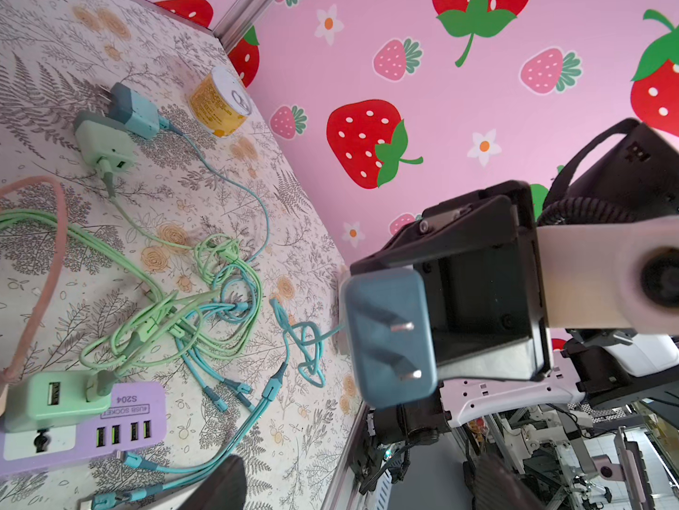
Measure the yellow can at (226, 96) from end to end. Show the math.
True size ~ 9.5 cm
Edges: (201, 122), (241, 83)
Size in the image = sqrt((241 - 201)**2 + (122 - 83)**2) = 56 px
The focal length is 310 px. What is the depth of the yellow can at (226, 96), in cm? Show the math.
Depth = focal length * true size / size in the image = 310 * 9.5 / 56 = 52.6 cm
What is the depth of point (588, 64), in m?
0.55
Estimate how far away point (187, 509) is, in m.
0.07
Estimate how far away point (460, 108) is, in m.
0.63
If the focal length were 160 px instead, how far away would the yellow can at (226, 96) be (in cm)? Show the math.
Depth = focal length * true size / size in the image = 160 * 9.5 / 56 = 27.1 cm
